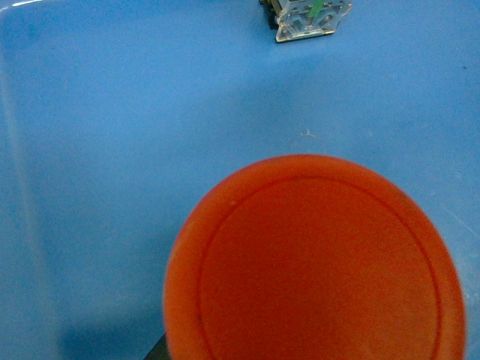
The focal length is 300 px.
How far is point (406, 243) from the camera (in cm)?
6.4
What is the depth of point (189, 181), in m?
0.123
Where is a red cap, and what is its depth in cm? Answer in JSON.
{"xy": [316, 262], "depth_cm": 6.4}
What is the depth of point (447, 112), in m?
0.150
